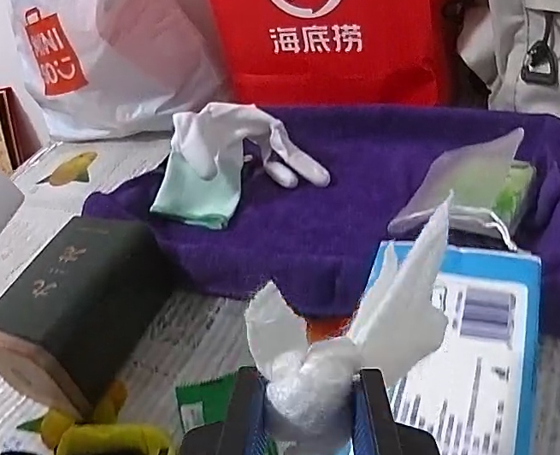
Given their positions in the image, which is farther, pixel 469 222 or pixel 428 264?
pixel 469 222

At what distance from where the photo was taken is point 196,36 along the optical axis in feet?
1.816

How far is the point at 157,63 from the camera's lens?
52.7 cm

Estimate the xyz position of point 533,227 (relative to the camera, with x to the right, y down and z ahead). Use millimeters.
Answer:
(175, -1, 334)

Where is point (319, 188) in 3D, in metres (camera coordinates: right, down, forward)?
(0.032, -0.032, 0.432)

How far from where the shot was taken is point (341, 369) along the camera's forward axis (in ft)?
0.381

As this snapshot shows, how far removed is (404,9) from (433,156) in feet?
0.438

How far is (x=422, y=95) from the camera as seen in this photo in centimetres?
46.9

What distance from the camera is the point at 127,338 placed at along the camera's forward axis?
0.330 metres

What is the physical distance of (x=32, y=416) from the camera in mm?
304

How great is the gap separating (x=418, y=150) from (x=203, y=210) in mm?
191

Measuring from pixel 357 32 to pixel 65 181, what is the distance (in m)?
0.347

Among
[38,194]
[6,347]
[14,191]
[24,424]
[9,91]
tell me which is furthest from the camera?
[9,91]

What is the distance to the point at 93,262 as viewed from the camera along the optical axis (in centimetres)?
31.7

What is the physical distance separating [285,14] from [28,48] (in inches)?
12.22

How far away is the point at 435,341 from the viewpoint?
0.151 meters

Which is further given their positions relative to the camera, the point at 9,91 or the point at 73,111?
the point at 9,91

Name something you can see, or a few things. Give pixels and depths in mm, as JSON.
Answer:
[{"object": "tissue wad", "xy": [309, 396], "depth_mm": 111}, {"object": "crinkled tissue", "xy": [384, 317], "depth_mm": 136}]
